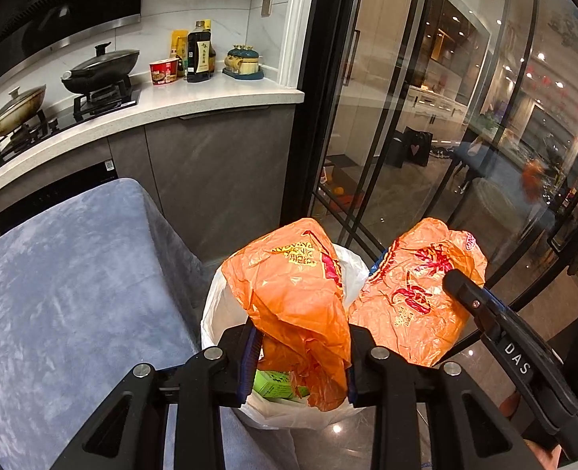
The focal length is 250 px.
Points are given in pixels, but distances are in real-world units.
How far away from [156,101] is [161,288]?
0.619m

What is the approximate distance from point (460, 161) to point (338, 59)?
462 mm

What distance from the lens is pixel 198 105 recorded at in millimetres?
603

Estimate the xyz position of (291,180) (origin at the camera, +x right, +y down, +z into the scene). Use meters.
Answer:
(0.012, -0.229, 1.013)

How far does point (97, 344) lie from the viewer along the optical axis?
0.200 meters

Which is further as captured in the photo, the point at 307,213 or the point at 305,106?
the point at 307,213

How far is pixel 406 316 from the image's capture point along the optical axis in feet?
0.500

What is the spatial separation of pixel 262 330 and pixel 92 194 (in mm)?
499

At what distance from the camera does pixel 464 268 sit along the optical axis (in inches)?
5.80

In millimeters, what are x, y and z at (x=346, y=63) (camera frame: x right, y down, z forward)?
(168, -515, 590)

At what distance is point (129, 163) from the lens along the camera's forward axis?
61.2cm

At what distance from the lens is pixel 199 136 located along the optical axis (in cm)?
68.4

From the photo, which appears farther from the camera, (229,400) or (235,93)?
(235,93)

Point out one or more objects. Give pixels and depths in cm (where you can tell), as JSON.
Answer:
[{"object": "kitchen counter", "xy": [199, 100], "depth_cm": 59.4}, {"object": "white-lined trash bin", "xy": [219, 303], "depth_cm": 27.5}, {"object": "grey-blue cloth-covered table", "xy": [76, 283]}, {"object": "black-framed glass sliding door", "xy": [394, 144]}]

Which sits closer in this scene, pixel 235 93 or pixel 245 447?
pixel 245 447

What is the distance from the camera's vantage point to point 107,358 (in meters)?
0.193

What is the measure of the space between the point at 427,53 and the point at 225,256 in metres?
1.133

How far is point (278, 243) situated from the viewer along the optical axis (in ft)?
0.347
